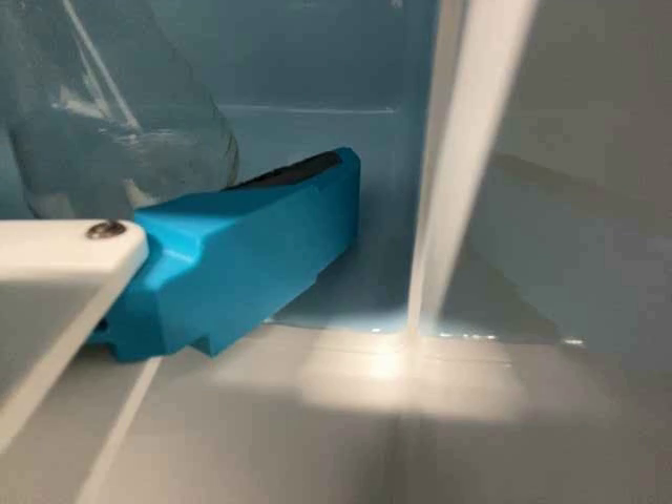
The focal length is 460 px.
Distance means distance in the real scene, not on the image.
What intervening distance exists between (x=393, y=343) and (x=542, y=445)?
49 mm

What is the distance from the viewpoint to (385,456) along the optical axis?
0.412 feet

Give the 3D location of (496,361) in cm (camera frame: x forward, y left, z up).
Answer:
(14.0, -5.0, -3.3)

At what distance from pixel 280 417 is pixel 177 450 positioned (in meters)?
0.031

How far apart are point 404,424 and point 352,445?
0.053 feet

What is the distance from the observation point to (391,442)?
12.8 centimetres

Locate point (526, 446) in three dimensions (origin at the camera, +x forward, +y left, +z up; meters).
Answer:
(0.124, -0.052, -0.052)

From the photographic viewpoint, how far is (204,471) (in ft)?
0.422

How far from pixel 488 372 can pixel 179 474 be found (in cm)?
9.4

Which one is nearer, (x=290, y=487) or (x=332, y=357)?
(x=290, y=487)

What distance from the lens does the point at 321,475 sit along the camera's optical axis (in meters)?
0.124

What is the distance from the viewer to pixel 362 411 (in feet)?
0.440

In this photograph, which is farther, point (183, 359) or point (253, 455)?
point (183, 359)

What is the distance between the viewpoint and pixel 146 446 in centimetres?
13.5

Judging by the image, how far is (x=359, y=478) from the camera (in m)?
0.123

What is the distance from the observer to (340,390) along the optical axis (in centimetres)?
13.9
